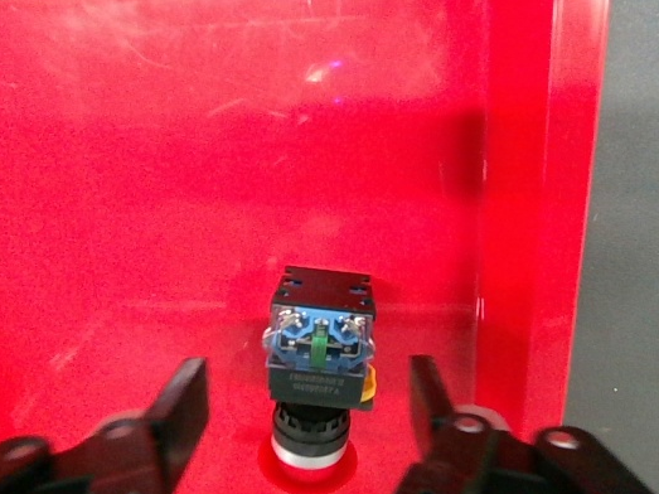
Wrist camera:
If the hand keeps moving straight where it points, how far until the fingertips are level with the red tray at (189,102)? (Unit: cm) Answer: 1
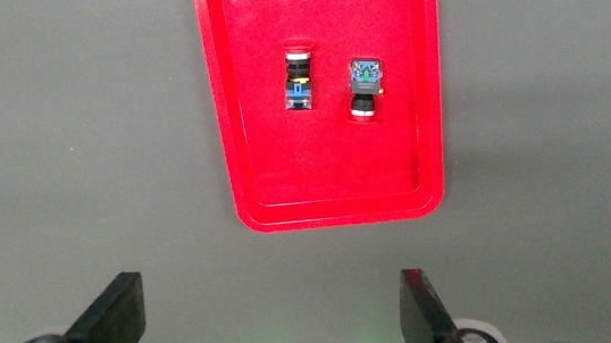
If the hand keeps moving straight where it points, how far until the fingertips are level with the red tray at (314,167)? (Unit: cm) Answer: 41
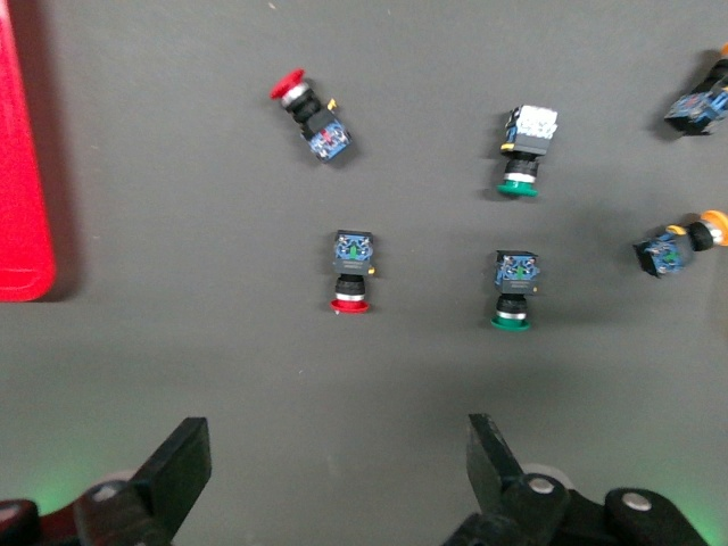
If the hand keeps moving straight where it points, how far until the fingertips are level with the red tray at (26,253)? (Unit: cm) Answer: 28
